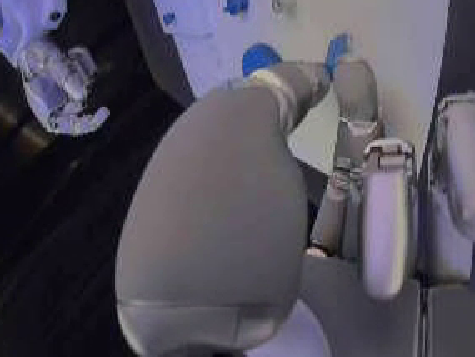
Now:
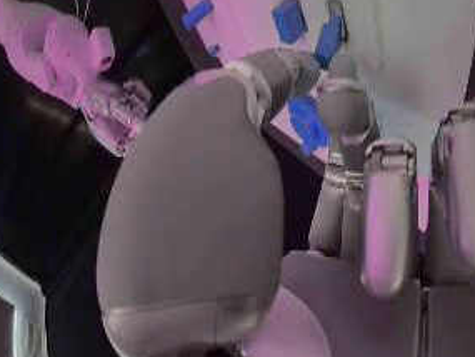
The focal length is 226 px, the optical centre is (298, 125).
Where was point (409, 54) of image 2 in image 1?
out of view
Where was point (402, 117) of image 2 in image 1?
[380, 30]
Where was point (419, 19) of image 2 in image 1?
out of view
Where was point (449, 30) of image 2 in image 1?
out of view
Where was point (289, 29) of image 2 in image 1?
out of view
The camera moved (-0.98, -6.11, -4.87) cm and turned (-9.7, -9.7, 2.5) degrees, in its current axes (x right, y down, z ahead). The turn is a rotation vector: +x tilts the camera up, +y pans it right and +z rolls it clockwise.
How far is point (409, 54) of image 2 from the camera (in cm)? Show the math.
Match in image 1: out of view, so can't triangulate
Estimated depth ≈ 11.7 cm
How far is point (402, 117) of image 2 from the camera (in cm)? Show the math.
Match in image 1: (380, 30)
Lens distortion: too large to triangulate
Estimated depth ≈ 15.2 cm
